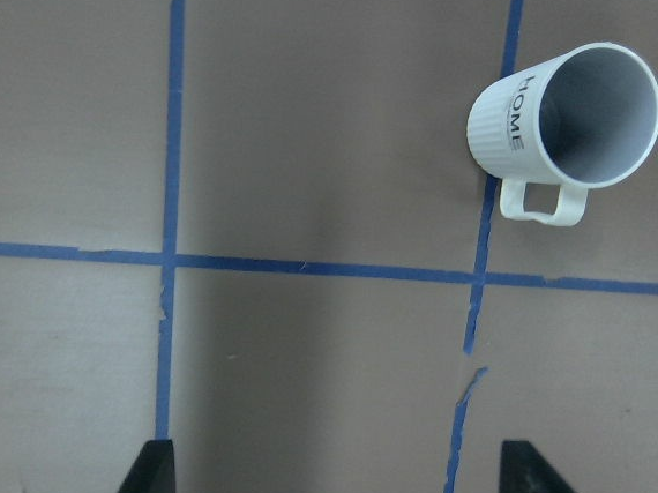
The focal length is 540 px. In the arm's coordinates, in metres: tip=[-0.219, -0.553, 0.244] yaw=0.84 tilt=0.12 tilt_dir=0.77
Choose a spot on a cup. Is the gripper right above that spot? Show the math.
Cup: at (569, 121)
Where the gripper would land: (271, 298)
Error right in the picture ≈ 0.225 m
Error up in the picture ≈ 0.128 m
Picture right, in the arm's axes = (cos(yaw), sin(yaw)) = (cos(0.84), sin(0.84)) = (0.667, 0.745)
Picture up, in the arm's axes = (-sin(yaw), cos(yaw)) = (-0.745, 0.667)
Move = error right × picture right + error up × picture up = 0.225 × (0.667, 0.745) + 0.128 × (-0.745, 0.667) = (0.055, 0.253) m
Target = tip + move = (-0.219, -0.553) + (0.055, 0.253) = (-0.164, -0.300) m
Length of the move = √(0.055² + 0.253²) = 0.259 m
Lined up (within 0.02 m)? 0.259 ≥ 0.02, so no
